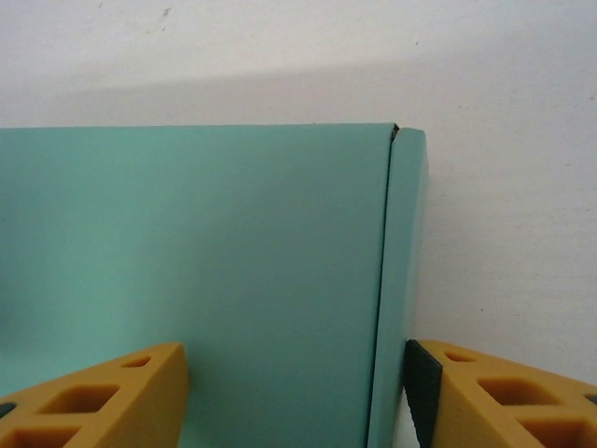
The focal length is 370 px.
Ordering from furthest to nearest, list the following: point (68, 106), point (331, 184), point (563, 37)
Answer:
1. point (68, 106)
2. point (563, 37)
3. point (331, 184)

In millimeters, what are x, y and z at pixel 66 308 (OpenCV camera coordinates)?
(-60, 22, 92)

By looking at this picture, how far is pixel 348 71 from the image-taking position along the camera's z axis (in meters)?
0.121

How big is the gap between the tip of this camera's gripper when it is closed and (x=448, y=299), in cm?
4.6

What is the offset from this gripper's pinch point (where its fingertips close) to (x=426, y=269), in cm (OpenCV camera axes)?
(3.6, -2.2, 1.4)

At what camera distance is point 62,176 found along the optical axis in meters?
0.093

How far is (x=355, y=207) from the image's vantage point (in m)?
0.077

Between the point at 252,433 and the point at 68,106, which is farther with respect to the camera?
the point at 68,106

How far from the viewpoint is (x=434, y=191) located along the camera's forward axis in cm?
10.9

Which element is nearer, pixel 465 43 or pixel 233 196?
pixel 233 196

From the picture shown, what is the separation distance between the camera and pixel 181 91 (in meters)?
0.142

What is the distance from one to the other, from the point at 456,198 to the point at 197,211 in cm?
7.4

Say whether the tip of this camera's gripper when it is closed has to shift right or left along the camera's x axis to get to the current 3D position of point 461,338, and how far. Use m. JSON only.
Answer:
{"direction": "right", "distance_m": 0.045}

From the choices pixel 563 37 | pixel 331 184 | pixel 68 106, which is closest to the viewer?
pixel 331 184

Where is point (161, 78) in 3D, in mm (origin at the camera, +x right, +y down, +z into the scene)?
(-56, -58, 145)

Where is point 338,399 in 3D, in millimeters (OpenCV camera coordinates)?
(8, 38, 78)

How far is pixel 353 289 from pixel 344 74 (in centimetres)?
7.7

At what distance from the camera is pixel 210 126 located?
0.084m

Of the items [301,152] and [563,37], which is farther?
[563,37]

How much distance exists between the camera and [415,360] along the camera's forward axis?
88 millimetres

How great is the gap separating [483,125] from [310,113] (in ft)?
0.178

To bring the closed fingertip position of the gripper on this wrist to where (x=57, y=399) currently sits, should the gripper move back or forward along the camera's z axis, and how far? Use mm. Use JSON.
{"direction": "back", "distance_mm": 27}

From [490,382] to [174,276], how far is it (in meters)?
0.072

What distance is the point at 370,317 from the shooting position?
77 mm

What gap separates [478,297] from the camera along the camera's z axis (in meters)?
0.103

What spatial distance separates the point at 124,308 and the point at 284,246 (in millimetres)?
43
